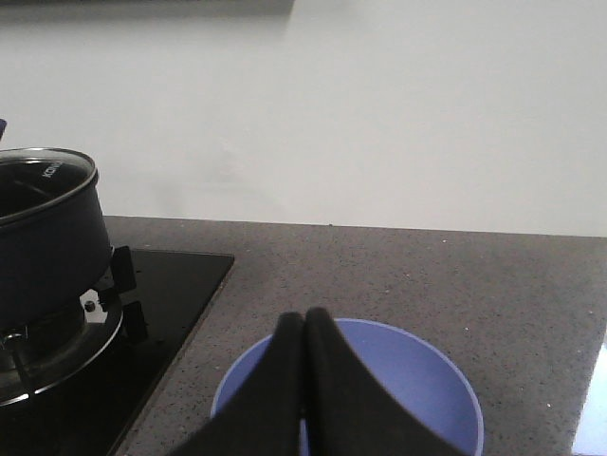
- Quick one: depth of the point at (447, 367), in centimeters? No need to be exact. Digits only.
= 29
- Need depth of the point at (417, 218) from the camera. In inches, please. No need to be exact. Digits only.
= 24
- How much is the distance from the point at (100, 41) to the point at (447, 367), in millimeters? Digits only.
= 540
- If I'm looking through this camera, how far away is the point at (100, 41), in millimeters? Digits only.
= 573
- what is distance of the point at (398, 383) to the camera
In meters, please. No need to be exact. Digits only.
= 0.32
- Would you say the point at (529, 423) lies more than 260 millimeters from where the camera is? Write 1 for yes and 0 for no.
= 1
